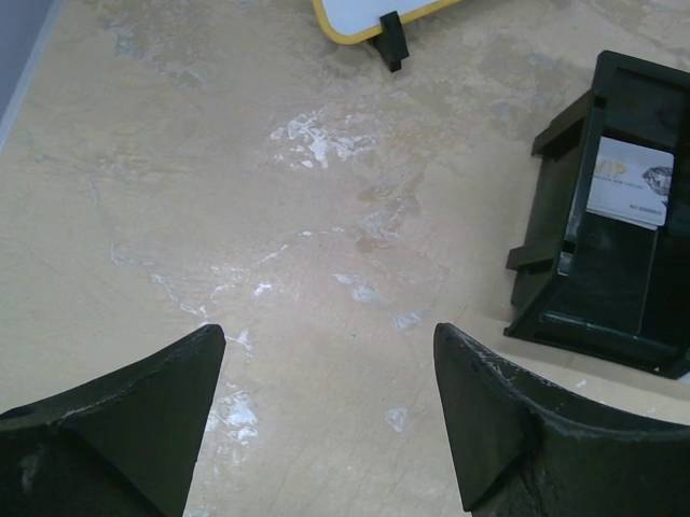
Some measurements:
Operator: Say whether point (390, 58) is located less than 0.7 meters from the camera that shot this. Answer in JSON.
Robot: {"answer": true}
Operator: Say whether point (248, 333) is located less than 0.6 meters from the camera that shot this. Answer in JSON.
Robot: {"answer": true}
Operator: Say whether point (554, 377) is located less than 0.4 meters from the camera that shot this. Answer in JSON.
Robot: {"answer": true}
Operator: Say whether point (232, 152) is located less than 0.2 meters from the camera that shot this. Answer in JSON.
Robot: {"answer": false}
